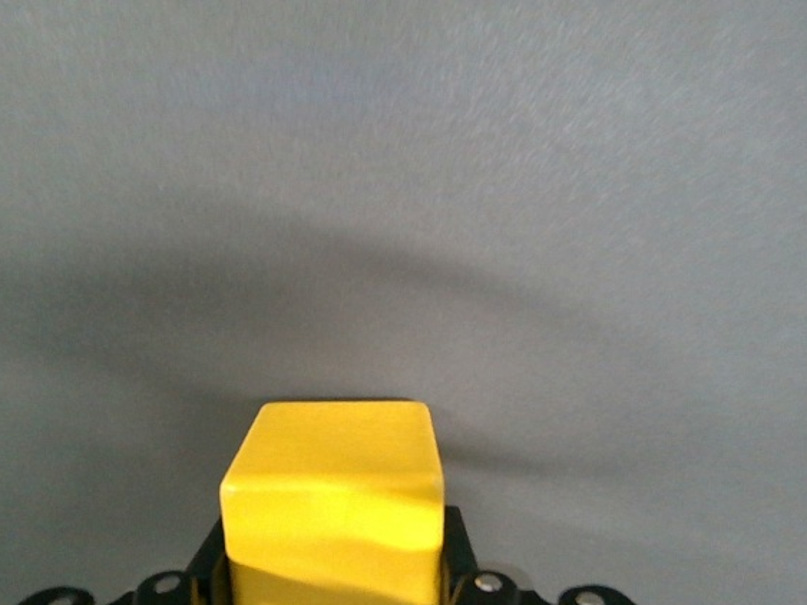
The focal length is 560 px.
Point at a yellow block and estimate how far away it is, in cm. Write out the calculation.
Pixel: (331, 488)
Endpoints: (225, 530), (442, 530)
Size in the image = 442 - 225 = 217 px
Real size ~ 5.0 cm
Depth = focal length * real size / size in the image = 560 * 5.0 / 217 = 12.9 cm
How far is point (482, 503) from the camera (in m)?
0.18
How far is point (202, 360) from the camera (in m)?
0.17
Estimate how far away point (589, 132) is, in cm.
15.6
